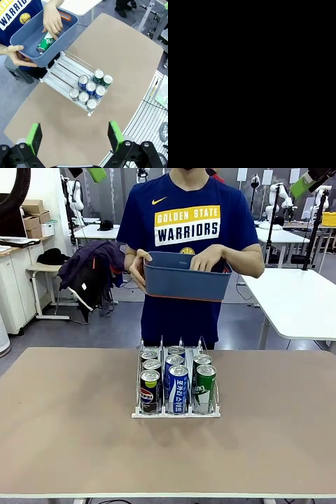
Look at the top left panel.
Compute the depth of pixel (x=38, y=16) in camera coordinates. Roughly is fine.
0.49m

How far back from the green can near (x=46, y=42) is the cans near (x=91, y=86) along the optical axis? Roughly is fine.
0.12m

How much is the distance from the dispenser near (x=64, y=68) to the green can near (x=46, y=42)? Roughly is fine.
0.31m

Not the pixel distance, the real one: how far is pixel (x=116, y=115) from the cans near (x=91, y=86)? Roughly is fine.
0.26m

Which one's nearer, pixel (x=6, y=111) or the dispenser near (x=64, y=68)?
the dispenser near (x=64, y=68)

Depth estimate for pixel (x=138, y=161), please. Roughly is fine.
0.09m

